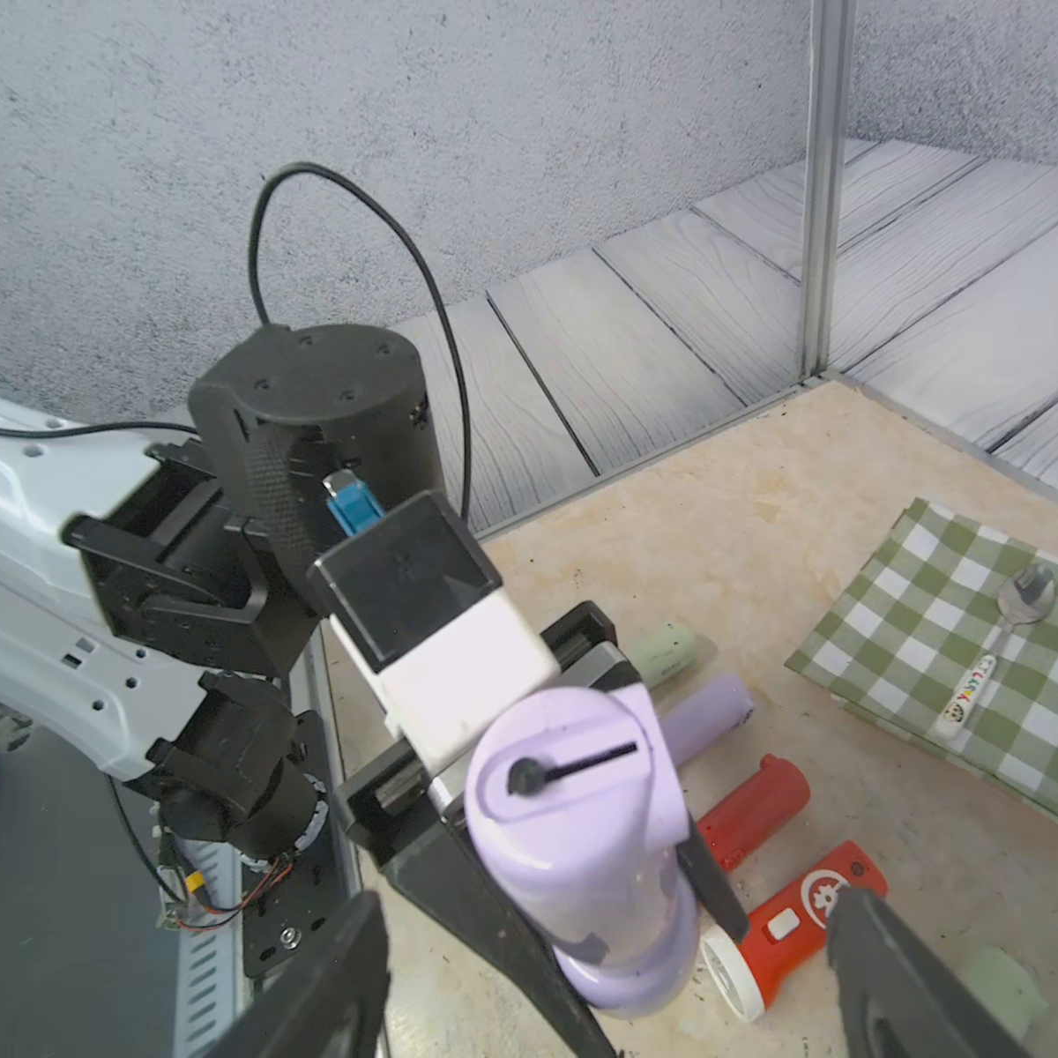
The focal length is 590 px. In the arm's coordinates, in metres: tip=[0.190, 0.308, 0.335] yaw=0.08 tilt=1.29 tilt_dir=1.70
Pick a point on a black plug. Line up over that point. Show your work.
Black plug: at (527, 775)
Going straight down, the gripper lands at: (619, 902)
Error right in the picture: about -0.014 m
Error up in the picture: about 0.014 m
Picture right, in the arm's axes = (cos(yaw), sin(yaw)) = (cos(0.08), sin(0.08)) = (0.997, 0.080)
Picture up, in the arm's axes = (-sin(yaw), cos(yaw)) = (-0.080, 0.997)
Move = error right * picture right + error up * picture up = -0.014 * (0.997, 0.080) + 0.014 * (-0.080, 0.997) = (-0.015, 0.013) m
Target = tip + move = (0.190, 0.308) + (-0.015, 0.013) = (0.175, 0.321) m
Length of the move = sqrt((-0.015)^2 + 0.013^2) = 0.01985 m
Lined up already (within 0.02 m)? 0.01985 < 0.02, so yes
